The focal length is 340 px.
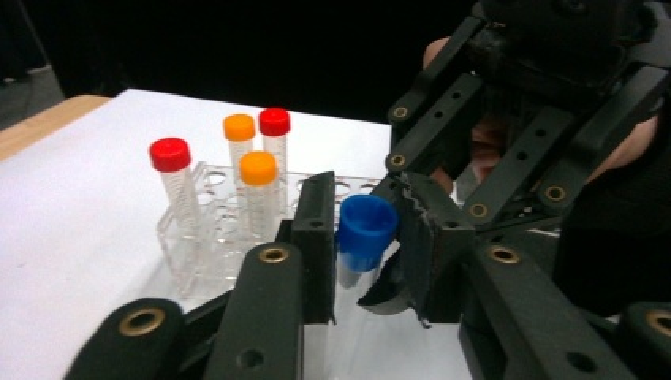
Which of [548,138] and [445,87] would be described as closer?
[548,138]

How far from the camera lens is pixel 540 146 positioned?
0.356 ft

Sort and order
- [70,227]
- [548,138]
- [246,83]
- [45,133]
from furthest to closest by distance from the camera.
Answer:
1. [246,83]
2. [45,133]
3. [70,227]
4. [548,138]

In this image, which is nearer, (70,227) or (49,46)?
(70,227)

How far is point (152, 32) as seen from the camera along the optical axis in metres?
1.151

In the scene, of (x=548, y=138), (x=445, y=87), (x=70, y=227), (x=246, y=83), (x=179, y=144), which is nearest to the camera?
(x=548, y=138)

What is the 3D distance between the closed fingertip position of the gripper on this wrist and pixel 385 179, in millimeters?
22

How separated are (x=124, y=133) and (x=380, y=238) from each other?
45.2 centimetres

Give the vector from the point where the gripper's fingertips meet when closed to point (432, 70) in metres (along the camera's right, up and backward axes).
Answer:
(0.030, 0.056, -0.026)

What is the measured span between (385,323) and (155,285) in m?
0.178

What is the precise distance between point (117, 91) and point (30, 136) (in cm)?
105.1

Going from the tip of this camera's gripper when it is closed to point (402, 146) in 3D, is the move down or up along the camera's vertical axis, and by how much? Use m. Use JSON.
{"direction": "up", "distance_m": 0.025}

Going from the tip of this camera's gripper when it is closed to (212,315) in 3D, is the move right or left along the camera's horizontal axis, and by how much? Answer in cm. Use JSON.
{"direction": "left", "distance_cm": 3.4}

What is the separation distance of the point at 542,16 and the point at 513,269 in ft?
0.322

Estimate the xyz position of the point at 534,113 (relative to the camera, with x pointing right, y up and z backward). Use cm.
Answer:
(7.5, 2.9, -12.8)

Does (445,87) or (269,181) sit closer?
(445,87)

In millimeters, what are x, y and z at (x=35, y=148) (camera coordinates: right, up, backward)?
(-354, 50, -402)

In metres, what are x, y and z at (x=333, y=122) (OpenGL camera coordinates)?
(-0.003, 0.096, -0.491)

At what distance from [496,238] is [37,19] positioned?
1.500m

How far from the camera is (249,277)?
6.3 centimetres

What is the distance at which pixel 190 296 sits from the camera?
0.848 ft

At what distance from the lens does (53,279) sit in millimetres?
264

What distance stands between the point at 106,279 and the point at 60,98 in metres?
2.067

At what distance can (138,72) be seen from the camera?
1300mm

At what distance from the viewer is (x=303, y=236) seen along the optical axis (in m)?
0.074

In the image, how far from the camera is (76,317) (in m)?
0.241

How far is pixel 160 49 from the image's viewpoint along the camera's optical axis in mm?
1188
